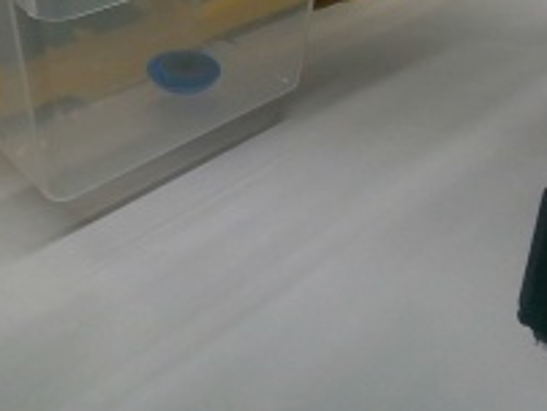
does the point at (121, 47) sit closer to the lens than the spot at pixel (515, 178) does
yes
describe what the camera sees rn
A clear plastic bin with a round blue object visible in it sits on a white surface, with part of something dark at the right edge.
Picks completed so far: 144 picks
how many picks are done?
144 picks
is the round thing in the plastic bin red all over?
No, it's blue.
